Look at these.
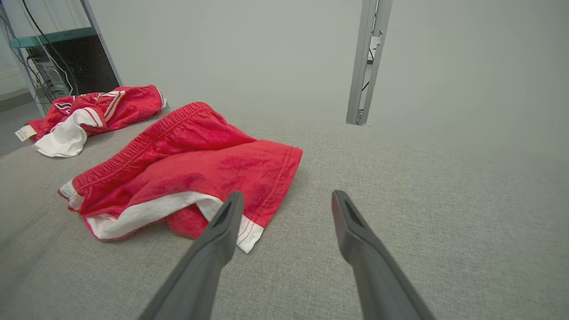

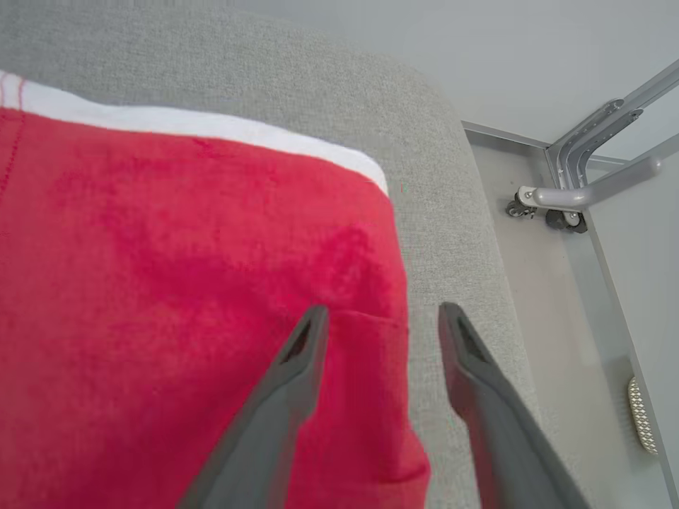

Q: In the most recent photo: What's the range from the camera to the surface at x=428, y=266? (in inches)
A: 8.2 inches.
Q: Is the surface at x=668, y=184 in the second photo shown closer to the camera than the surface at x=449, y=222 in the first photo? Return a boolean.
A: False
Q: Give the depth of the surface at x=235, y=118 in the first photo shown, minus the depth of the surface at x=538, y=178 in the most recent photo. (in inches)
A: -13.3 inches.
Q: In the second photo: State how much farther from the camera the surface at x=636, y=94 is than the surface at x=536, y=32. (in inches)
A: 3.4 inches.
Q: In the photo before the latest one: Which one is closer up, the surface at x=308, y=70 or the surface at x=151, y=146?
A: The surface at x=151, y=146.
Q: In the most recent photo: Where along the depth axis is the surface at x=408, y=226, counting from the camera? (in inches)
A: 8.4 inches.
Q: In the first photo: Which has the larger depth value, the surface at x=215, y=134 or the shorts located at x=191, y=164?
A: The surface at x=215, y=134.
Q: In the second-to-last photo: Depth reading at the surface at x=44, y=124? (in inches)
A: 16.3 inches.
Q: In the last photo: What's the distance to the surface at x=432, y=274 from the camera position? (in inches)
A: 8.2 inches.
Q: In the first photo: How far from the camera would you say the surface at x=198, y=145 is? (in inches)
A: 10.0 inches.
